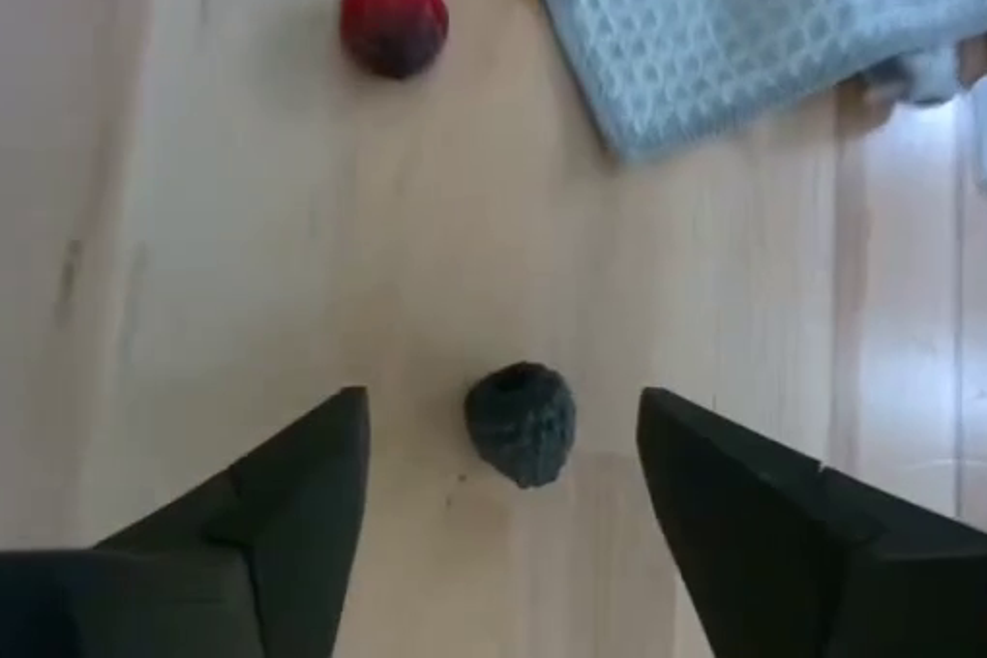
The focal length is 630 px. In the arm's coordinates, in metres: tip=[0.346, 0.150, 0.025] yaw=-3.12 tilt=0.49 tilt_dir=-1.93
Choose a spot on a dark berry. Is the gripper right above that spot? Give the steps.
Dark berry: at (519, 422)
Spot straight below the gripper: (481, 405)
Gap right in the image ≈ 0.007 m
Gap up in the image ≈ -0.004 m
Image right, in the arm's axes = (cos(yaw), sin(yaw)) = (cos(-3.12), sin(-3.12)) = (-1.000, -0.022)
Image up, in the arm's axes = (-sin(yaw), cos(yaw)) = (0.022, -1.000)
Move = gap right × image right + gap up × image up = 0.007 × (-1.000, -0.022) + (-0.004) × (0.022, -1.000) = (-0.007, 0.004) m
New position = tip + move = (0.346, 0.150) + (-0.007, 0.004) = (0.339, 0.154) m
Distance to move = √((-0.007)² + 0.004²) = 0.008 m
Lined up (within 0.02 m)? 0.008 < 0.02, so yes
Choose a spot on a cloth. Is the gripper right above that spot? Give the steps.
Cloth: at (775, 39)
Spot straight below the gripper: (481, 405)
Gap right in the image ≈ 0.082 m
Gap up in the image ≈ 0.096 m
Image right, in the arm's axes = (cos(yaw), sin(yaw)) = (cos(-3.12), sin(-3.12)) = (-1.000, -0.022)
Image up, in the arm's axes = (-sin(yaw), cos(yaw)) = (0.022, -1.000)
Move = gap right × image right + gap up × image up = 0.082 × (-1.000, -0.022) + 0.096 × (0.022, -1.000) = (-0.080, -0.098) m
New position = tip + move = (0.346, 0.150) + (-0.080, -0.098) = (0.266, 0.052) m
Distance to move = √((-0.080)² + (-0.098)²) = 0.127 m
Lined up (within 0.02 m)? 0.127 ≥ 0.02, so no
